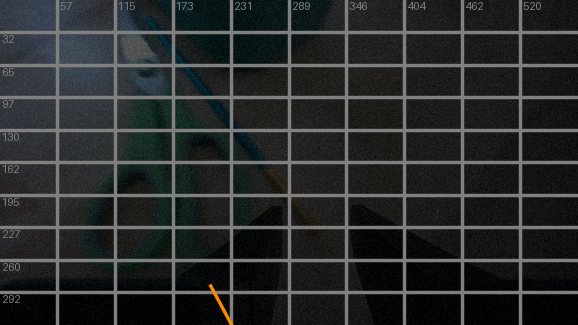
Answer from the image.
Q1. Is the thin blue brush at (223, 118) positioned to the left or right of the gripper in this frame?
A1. Confirmed: left.

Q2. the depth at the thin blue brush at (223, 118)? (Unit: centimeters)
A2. 16 centimeters.

